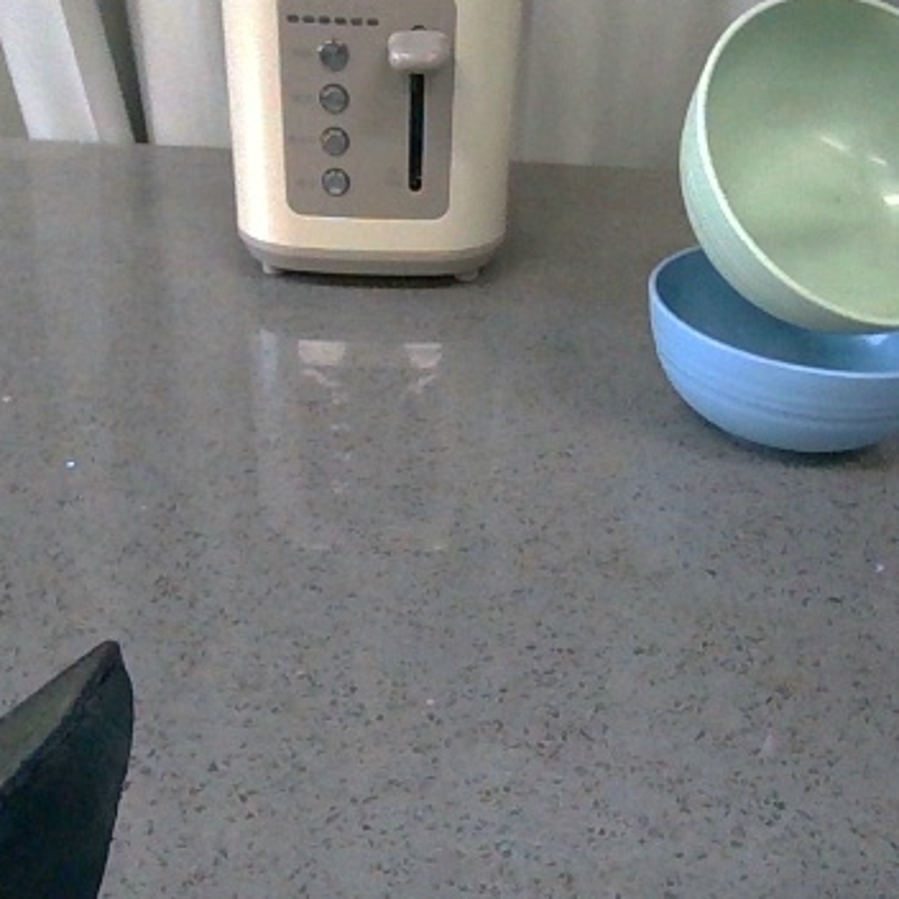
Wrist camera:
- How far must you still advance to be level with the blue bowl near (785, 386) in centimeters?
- Approx. 27.0 cm
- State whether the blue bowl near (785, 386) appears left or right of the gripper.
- Right
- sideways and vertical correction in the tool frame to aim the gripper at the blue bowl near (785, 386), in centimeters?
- Right 11.8 cm, down 9.6 cm
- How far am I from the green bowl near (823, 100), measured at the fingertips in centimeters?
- Approx. 41.7 cm
